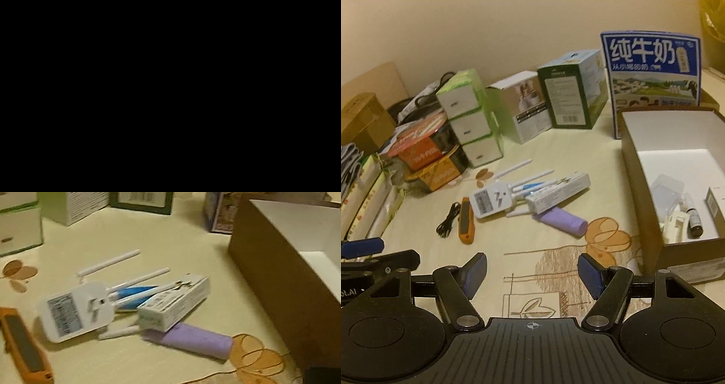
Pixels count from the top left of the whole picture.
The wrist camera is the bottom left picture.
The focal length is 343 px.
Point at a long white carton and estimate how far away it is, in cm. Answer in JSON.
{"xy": [175, 302], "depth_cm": 42.1}
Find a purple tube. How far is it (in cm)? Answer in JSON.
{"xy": [198, 339], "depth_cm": 41.2}
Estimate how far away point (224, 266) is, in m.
0.564
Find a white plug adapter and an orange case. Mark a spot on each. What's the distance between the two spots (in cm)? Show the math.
White plug adapter: pixel (76, 314), depth ≈ 40.4 cm
Orange case: pixel (28, 346), depth ≈ 39.3 cm
Gap in the image plane ≈ 6.8 cm
Depth gap = 40.4 − 39.3 = 1.1 cm
Distance = √(gap in the image plane² + depth gap²) = √(6.8² + 1.1²) = 6.9 cm
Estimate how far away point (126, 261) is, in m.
0.559
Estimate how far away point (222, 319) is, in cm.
47.1
